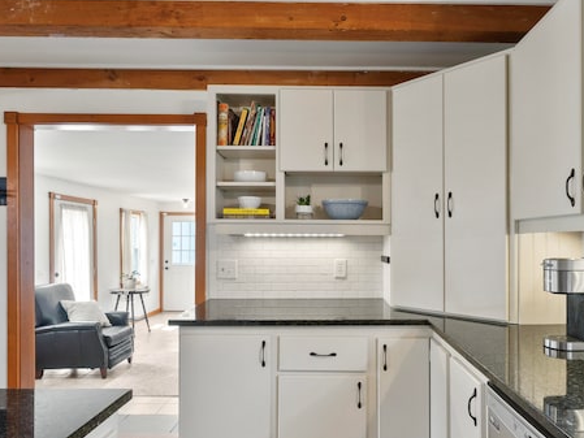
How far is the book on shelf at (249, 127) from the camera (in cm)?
269.7
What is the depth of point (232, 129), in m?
2.750
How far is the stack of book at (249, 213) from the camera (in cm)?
265.8
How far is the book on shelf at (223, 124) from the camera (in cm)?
266.6
